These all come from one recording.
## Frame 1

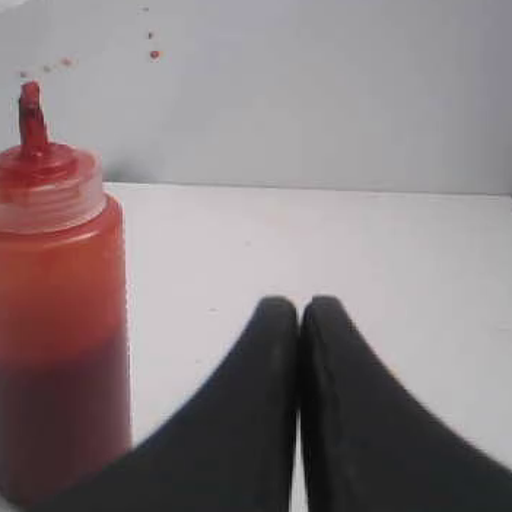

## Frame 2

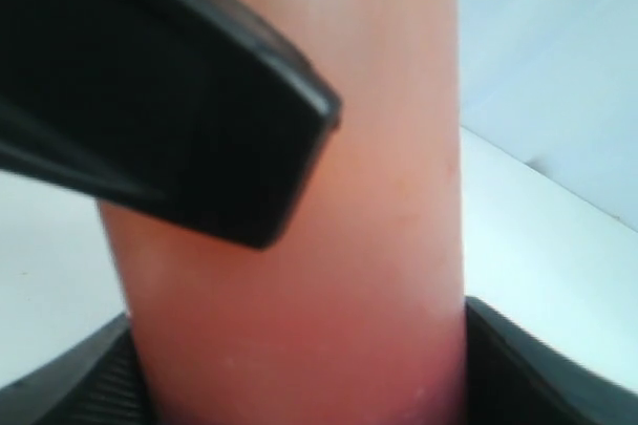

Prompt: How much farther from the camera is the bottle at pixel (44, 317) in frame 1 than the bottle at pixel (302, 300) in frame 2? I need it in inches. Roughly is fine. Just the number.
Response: 9

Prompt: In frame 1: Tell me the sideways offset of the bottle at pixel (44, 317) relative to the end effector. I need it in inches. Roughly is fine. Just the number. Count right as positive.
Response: -4

